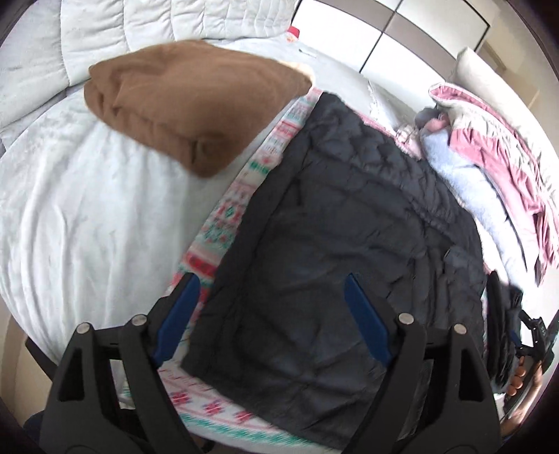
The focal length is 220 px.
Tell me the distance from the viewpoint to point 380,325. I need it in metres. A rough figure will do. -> ~0.07 meters
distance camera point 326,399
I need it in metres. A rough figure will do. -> ~0.14 meters
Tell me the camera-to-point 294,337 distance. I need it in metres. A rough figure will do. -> ~0.17 meters
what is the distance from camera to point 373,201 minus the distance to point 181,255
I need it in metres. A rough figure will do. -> ~0.10 meters
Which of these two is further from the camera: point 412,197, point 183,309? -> Point 412,197
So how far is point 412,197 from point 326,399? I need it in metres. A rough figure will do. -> ~0.37 meters
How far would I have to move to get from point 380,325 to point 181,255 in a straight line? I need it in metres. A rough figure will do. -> ~0.19 meters
